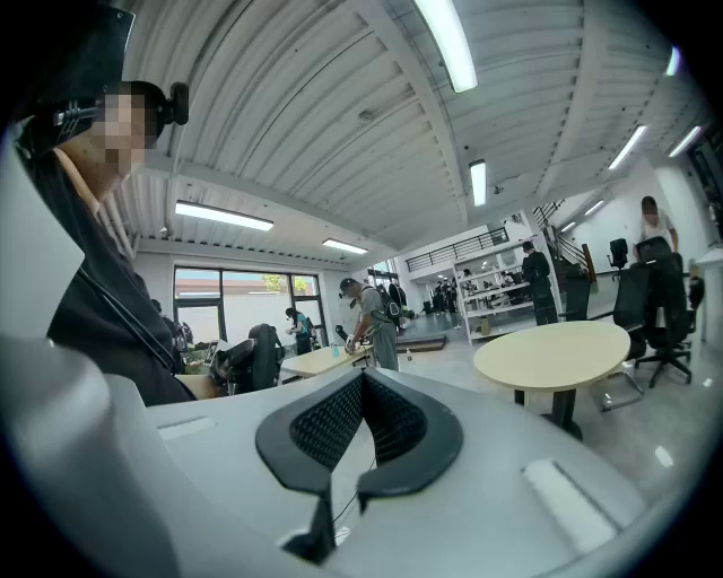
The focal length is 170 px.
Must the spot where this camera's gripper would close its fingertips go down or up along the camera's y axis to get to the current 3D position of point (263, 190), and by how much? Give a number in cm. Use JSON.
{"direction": "up", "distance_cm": 121.8}

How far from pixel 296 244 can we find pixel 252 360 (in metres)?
3.68

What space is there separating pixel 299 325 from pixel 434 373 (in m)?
2.75

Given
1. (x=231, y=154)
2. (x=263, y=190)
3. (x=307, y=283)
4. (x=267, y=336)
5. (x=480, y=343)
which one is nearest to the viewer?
(x=267, y=336)

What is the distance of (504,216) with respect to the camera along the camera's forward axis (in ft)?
10.62

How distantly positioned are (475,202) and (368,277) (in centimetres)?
394.6

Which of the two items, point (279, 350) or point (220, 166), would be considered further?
point (220, 166)

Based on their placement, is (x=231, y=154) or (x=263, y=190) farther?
(x=263, y=190)

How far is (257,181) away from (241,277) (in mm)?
2435

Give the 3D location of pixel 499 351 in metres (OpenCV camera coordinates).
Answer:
(0.959, 0.466, 0.954)

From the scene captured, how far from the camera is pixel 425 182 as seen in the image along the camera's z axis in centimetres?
230.6

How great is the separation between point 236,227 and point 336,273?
3.21 m

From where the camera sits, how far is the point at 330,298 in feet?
16.04

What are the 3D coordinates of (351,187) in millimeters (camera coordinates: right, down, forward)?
(-150, -1367, 2198)

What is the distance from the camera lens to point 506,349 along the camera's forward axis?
94.7 cm

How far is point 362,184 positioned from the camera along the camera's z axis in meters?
2.17

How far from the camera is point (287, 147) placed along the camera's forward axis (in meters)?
1.35

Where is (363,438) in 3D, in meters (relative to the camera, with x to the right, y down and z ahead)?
(0.006, 1.604, 1.419)

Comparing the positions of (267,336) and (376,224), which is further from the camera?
(376,224)

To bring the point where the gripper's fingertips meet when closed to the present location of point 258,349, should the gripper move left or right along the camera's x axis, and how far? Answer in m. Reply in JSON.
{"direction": "left", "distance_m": 0.194}

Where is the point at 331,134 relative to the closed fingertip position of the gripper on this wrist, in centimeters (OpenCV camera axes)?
(-29.8, -153.3, 123.2)

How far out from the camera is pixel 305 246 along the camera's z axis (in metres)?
3.80

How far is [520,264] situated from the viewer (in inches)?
109.56

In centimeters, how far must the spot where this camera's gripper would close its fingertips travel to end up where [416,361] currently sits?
364.3

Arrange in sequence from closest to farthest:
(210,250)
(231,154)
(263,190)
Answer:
(231,154)
(263,190)
(210,250)

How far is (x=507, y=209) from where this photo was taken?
3.14 metres

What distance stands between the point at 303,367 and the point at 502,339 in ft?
6.35
